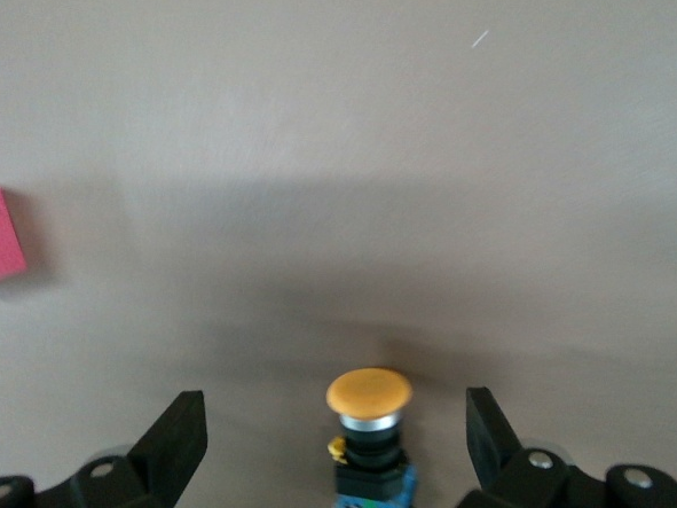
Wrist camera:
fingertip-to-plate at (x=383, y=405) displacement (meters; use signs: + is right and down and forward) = plate not visible
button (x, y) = (x=370, y=429)
